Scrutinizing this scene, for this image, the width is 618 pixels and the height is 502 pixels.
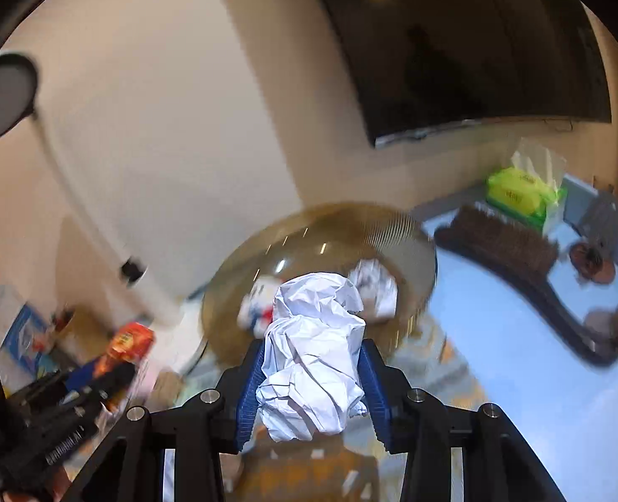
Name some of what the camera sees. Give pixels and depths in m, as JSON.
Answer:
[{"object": "crumpled white paper ball", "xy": [315, 352], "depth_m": 0.100}, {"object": "green tissue pack", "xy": [521, 193], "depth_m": 0.301}, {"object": "snack bag", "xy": [131, 344], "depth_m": 0.163}]

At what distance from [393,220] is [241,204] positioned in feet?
0.723

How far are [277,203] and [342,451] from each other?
33.8cm

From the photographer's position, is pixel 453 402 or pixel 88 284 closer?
pixel 453 402

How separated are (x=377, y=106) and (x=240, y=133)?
18.4 centimetres

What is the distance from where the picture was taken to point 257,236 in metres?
0.377

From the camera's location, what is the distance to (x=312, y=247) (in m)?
0.387

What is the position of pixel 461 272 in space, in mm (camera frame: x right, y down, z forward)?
(196, 23, 291)

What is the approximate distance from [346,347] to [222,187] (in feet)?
1.059

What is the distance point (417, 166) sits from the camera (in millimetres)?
404

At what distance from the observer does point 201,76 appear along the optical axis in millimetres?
268

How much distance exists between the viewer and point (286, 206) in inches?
15.64

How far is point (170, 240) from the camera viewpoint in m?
0.378

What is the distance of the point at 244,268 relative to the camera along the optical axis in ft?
1.173

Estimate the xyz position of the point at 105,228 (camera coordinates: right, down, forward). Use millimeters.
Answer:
(-275, -39, 271)

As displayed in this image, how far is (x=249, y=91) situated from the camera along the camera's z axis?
0.296 meters

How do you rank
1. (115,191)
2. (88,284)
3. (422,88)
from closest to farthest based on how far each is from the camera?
(422,88) < (115,191) < (88,284)
